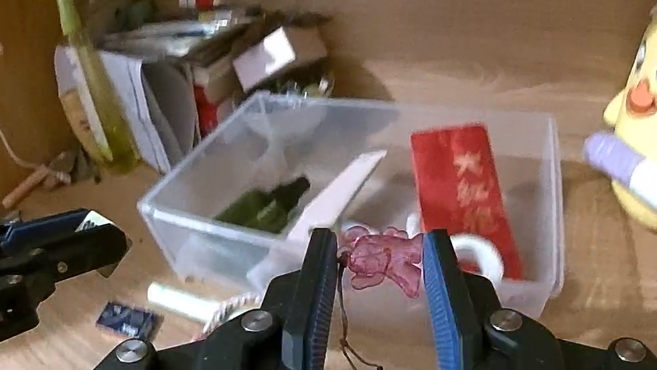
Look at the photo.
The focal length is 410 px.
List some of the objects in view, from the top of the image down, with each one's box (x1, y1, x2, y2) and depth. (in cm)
- clear plastic box: [139, 93, 564, 325], 38.5 cm
- red envelope: [411, 124, 522, 280], 26.6 cm
- white tape roll: [451, 234, 504, 290], 20.6 cm

